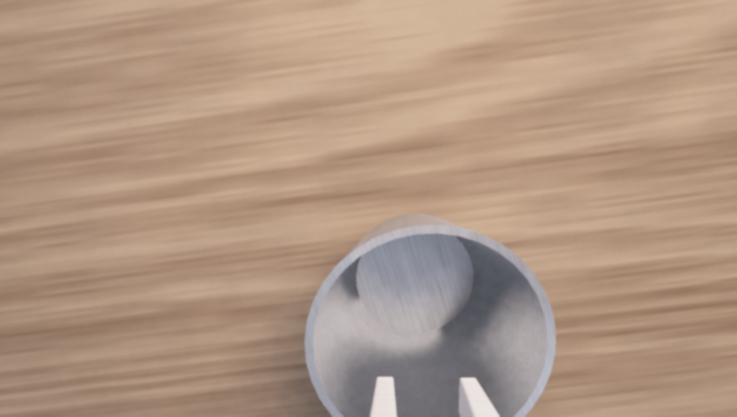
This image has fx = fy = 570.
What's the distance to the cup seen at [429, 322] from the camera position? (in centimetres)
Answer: Roughly 27.6 cm.
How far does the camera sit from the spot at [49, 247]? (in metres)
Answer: Roughly 0.273 m.
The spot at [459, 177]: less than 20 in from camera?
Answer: Yep.
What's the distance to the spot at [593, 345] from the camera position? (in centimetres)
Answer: Roughly 28.2 cm.
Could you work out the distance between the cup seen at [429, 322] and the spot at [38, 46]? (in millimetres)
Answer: Roughly 220 mm.
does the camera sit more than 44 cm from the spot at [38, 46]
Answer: Nope.
